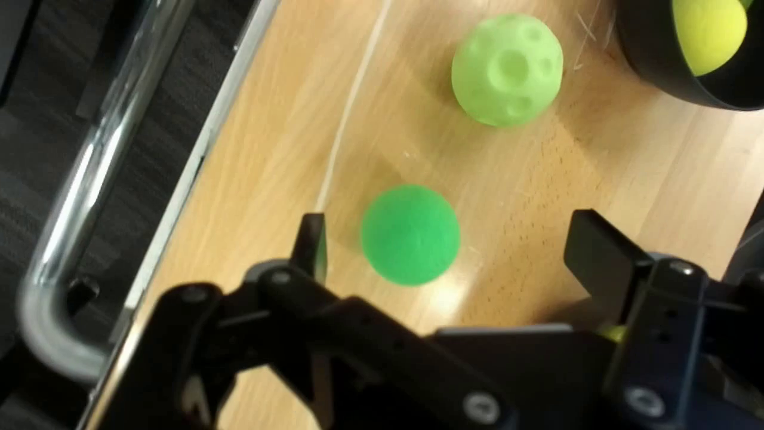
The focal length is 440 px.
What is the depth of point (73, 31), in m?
0.910
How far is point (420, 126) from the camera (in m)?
0.284
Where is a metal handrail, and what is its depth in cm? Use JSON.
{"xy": [98, 180], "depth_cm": 24.8}
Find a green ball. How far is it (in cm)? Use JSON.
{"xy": [409, 235], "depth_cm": 23.3}
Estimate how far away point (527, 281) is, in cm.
32.0
